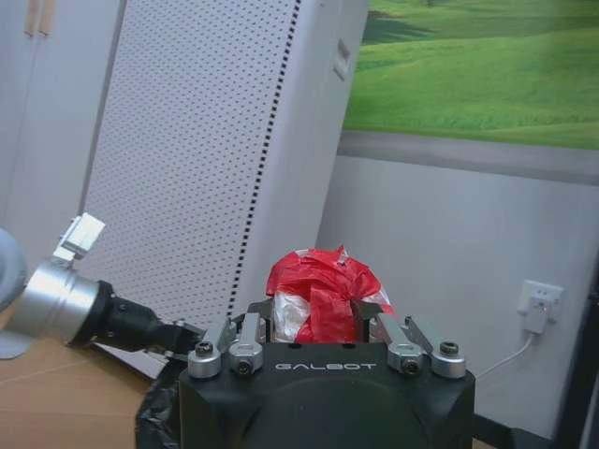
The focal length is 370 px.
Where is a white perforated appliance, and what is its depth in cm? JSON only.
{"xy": [227, 93], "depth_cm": 74.2}
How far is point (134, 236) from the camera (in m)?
0.85
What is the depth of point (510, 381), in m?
0.92
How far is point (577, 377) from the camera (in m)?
0.75
